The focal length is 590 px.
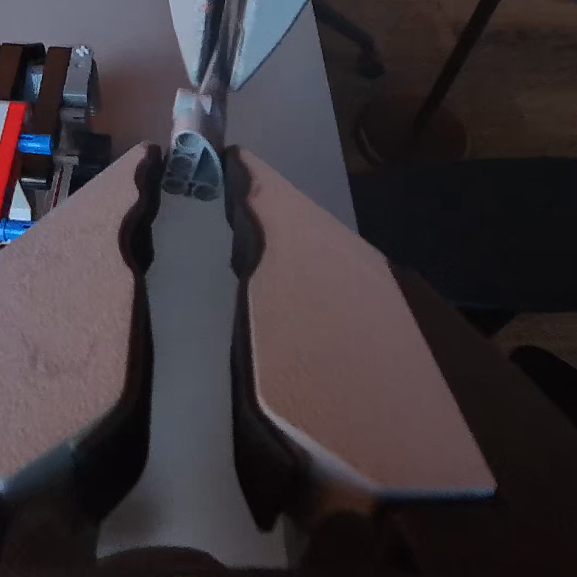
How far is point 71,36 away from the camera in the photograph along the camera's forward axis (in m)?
0.27

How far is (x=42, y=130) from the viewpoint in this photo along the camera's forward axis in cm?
16.2

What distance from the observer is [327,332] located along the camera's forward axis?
0.09 metres

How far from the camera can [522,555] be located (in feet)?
0.22

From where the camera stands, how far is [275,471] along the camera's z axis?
0.249ft

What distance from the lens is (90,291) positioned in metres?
0.09
